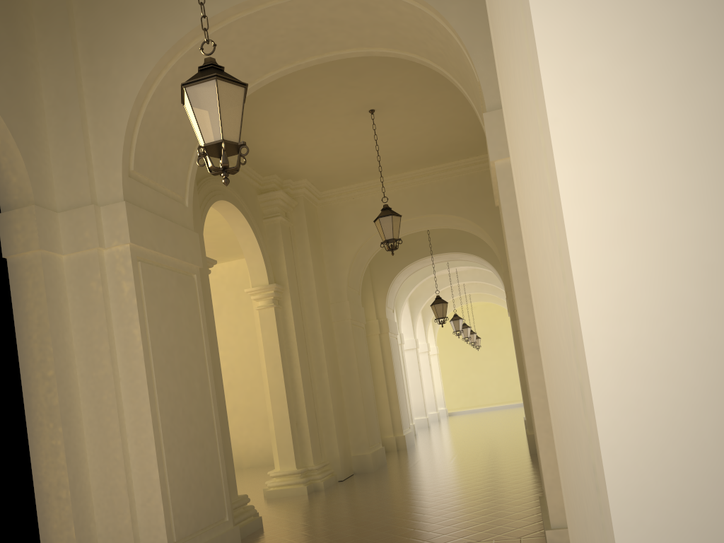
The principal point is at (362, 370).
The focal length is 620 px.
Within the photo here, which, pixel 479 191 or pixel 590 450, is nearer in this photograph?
pixel 590 450

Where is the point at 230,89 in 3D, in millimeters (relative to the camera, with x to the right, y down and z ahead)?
(-878, -1869, 4121)

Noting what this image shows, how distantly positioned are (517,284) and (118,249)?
3908 millimetres

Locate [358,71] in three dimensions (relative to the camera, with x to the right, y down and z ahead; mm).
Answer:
(-48, -4499, 9331)

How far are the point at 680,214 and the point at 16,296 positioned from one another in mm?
6424

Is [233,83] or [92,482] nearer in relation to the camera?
[233,83]

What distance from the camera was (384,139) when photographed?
471 inches

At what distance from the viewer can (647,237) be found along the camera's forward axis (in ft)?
2.80

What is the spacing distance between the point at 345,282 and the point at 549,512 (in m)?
10.0

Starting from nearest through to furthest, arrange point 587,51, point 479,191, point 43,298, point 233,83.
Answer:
point 587,51 < point 233,83 < point 43,298 < point 479,191

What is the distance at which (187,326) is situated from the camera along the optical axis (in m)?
7.05

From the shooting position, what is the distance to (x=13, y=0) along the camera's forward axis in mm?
6106

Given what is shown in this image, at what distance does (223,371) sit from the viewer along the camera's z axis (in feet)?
65.9

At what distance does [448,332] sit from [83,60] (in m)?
35.2

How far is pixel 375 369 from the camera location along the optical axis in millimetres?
18776

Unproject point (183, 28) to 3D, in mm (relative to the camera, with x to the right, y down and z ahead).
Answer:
(-1743, -3336, 6045)

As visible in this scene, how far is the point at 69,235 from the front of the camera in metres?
6.18

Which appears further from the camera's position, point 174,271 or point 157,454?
point 174,271

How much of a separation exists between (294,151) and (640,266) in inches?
469

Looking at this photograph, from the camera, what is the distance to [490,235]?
13667mm

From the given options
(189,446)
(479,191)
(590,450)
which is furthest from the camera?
(479,191)

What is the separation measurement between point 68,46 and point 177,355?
3286 millimetres

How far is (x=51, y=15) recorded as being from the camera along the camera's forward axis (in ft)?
20.6
